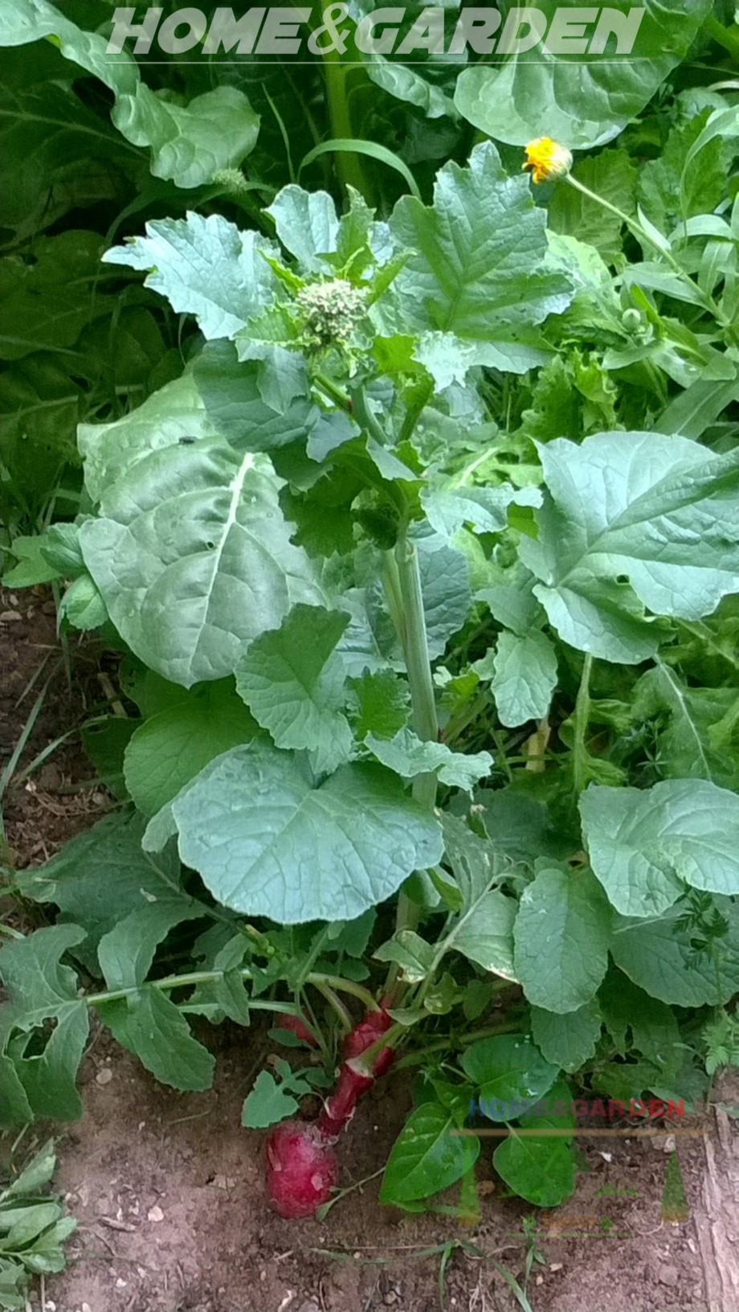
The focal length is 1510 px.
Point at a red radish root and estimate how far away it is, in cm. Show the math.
Location: (317, 1139)
Endpoints: (280, 1215), (380, 1010)
Size in the image = sqrt((380 - 280)^2 + (1215 - 1010)^2) = 228 px
Actual size: about 11.4 cm
Distance from the camera = focal length * actual size / size in the image = 1510 * 11.4 / 228 = 75.5 cm
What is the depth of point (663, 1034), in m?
0.754
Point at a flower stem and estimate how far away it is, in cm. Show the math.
Location: (417, 680)
Endpoints: (393, 979), (405, 526)
Size in the image = sqrt((405 - 393)^2 + (979 - 526)^2) = 453 px
Actual size: about 20.3 cm
Distance from the camera = focal length * actual size / size in the image = 1510 * 20.3 / 453 = 67.7 cm
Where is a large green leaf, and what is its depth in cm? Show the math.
Location: (301, 834)
Endpoints: (155, 819), (440, 850)
Size in the image = sqrt((440 - 155)^2 + (850 - 819)^2) = 287 px
Actual size: about 11.7 cm
Distance from the camera = focal length * actual size / size in the image = 1510 * 11.7 / 287 = 61.6 cm
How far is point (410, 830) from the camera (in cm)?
62.7
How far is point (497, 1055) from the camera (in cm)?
74.8
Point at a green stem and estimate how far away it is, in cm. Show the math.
Location: (244, 975)
Endpoints: (87, 994), (375, 998)
Size in the image = sqrt((375 - 87)^2 + (998 - 994)^2) = 288 px
Actual size: about 14.3 cm
Distance from the camera = focal length * actual size / size in the image = 1510 * 14.3 / 288 = 75.0 cm
